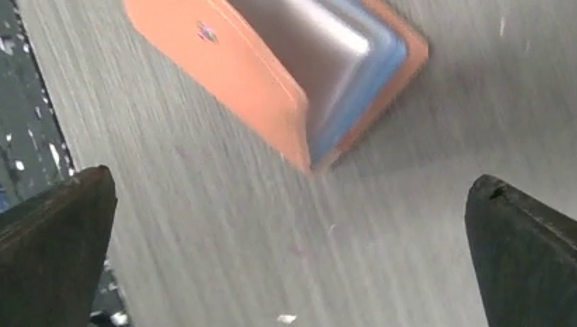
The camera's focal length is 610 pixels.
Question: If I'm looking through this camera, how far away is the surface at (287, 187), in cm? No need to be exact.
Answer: It's about 27 cm away.

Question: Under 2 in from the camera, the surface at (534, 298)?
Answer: Nope.

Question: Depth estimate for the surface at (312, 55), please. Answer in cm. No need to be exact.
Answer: 24 cm, roughly.

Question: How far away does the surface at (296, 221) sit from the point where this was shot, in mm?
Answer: Approximately 277 mm.

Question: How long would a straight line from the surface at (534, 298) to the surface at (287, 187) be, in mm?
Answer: Around 167 mm, point to point.

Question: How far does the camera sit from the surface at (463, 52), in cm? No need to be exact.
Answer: About 23 cm.

